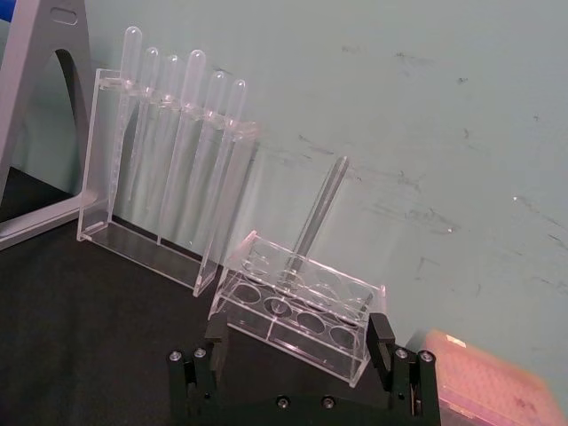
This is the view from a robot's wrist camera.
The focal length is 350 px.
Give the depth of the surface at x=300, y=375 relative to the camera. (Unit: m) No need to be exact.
0.32 m
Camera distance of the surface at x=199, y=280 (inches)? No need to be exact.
14 in
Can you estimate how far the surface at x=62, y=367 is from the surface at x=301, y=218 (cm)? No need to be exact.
25 cm
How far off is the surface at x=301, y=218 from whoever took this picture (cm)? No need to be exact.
39 cm
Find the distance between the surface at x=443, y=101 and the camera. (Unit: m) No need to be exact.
0.31 m
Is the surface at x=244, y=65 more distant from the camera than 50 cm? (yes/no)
No
